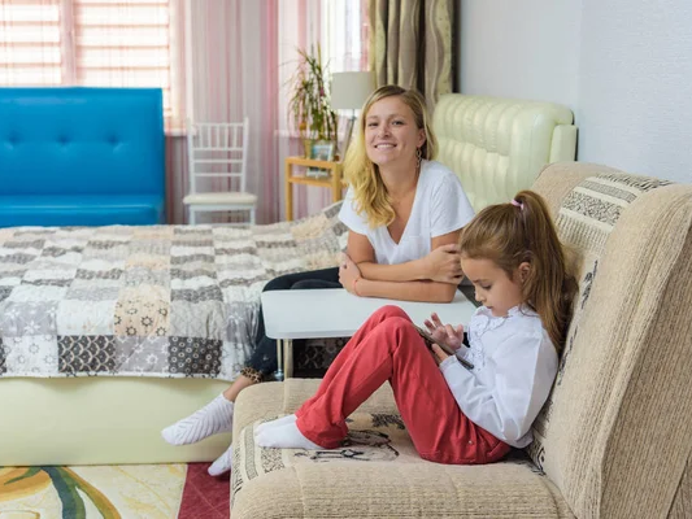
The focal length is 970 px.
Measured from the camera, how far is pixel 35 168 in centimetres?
562

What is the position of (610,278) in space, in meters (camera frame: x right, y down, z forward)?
(0.43, 0.03, 1.59)

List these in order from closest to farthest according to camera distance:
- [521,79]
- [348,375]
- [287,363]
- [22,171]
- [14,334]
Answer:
[348,375] → [287,363] → [14,334] → [521,79] → [22,171]

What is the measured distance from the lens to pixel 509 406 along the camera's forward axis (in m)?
1.73

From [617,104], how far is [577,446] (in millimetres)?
1332

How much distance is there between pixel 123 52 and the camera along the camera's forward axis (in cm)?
611

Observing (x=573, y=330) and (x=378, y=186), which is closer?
(x=573, y=330)

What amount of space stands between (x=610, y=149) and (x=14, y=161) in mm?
3965

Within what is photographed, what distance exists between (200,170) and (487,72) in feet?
8.82

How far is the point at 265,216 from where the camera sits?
639 cm

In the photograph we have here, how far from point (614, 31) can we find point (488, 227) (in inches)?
42.1

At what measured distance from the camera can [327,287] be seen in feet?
9.19

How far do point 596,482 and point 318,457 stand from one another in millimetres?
525

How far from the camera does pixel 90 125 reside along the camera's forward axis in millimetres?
5684

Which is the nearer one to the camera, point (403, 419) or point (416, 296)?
point (403, 419)

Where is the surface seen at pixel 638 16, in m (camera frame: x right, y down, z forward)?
(0.72, -0.60, 2.40)

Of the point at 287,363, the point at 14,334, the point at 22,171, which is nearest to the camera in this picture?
the point at 287,363

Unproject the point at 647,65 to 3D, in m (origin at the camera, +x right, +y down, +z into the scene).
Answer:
(0.73, -0.47, 2.35)

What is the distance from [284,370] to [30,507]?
83 centimetres

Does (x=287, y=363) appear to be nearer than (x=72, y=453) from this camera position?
Yes

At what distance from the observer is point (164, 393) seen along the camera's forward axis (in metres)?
2.84

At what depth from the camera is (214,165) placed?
6226 mm

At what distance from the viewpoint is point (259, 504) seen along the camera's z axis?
1.54m
